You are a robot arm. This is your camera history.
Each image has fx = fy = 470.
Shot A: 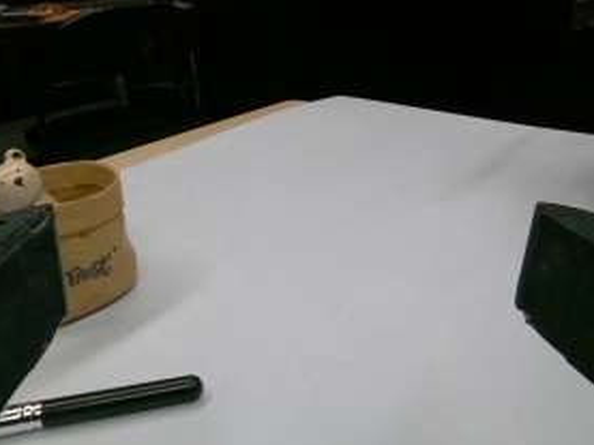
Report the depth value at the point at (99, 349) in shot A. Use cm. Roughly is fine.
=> approx. 25 cm
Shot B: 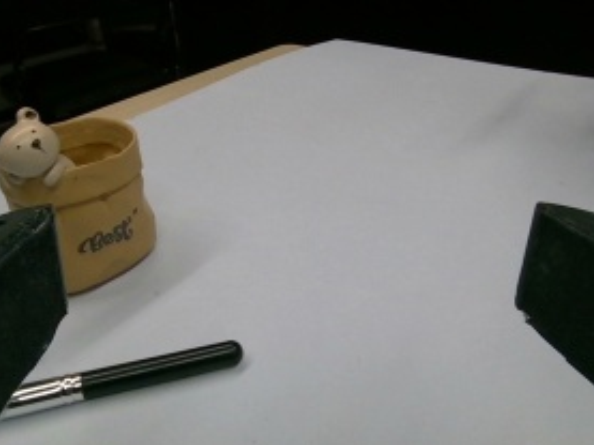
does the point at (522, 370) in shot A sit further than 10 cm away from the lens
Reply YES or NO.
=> YES
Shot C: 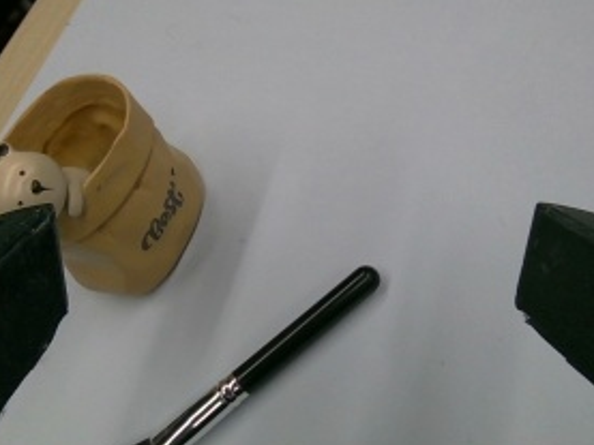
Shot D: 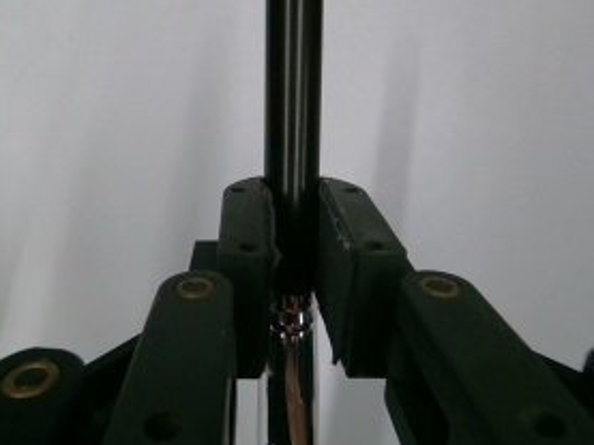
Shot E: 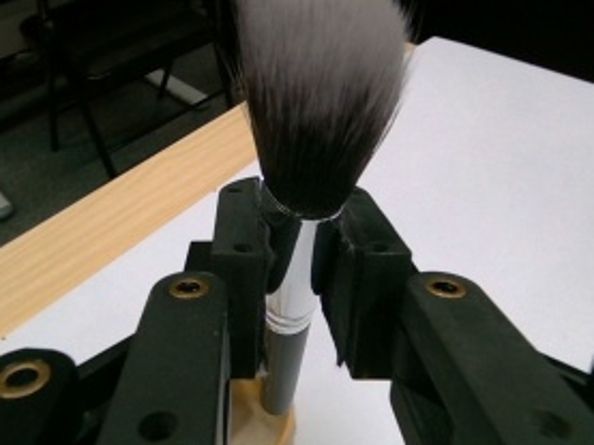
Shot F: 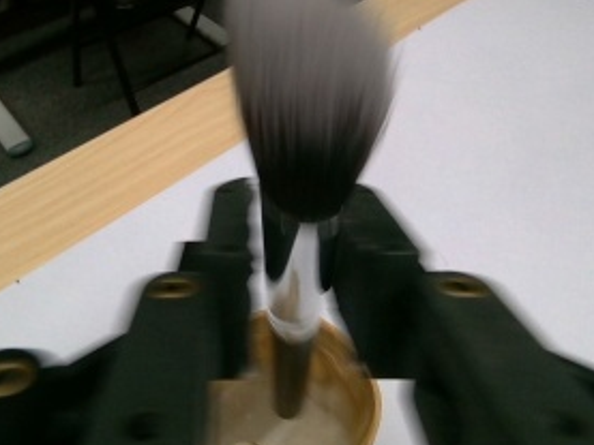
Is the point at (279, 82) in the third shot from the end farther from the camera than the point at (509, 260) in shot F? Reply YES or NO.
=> NO
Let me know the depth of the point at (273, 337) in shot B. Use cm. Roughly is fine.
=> approx. 24 cm
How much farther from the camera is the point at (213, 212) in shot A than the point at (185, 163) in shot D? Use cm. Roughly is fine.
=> 22 cm
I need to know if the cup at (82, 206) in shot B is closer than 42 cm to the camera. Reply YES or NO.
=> YES
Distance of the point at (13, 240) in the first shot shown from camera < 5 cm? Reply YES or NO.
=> NO
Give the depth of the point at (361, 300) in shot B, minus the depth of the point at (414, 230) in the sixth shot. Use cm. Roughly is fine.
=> -4 cm
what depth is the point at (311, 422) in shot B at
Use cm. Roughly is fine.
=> approx. 20 cm
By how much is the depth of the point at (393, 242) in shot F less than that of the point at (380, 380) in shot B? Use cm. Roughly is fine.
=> 14 cm
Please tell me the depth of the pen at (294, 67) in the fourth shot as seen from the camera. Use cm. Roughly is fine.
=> approx. 9 cm
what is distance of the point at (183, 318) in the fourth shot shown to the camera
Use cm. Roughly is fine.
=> approx. 6 cm
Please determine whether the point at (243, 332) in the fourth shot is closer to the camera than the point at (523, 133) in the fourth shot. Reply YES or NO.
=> YES
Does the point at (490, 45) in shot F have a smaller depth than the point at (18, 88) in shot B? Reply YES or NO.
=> YES
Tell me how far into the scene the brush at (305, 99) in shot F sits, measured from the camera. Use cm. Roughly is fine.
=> approx. 7 cm
